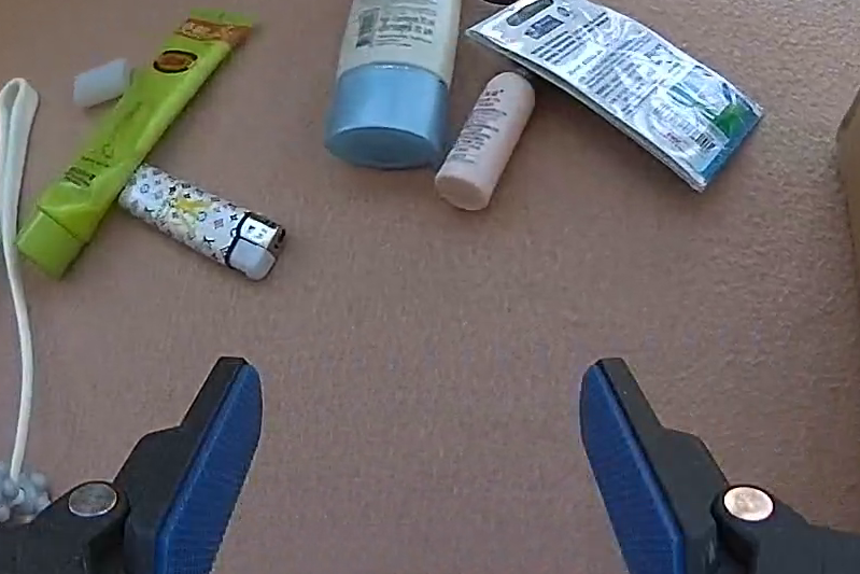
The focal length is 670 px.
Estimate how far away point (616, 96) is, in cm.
23.2
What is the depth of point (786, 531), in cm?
6.6
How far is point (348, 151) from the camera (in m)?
0.25
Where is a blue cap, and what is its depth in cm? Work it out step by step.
Location: (388, 115)
Edge pixels: (327, 116), (447, 116)
Apparent size = 447 - 327 = 120 px
Physical size ≈ 4.4 cm
Depth = focal length * physical size / apparent size = 670 * 4.4 / 120 = 24.6 cm
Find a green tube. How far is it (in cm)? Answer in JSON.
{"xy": [76, 203], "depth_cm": 25.8}
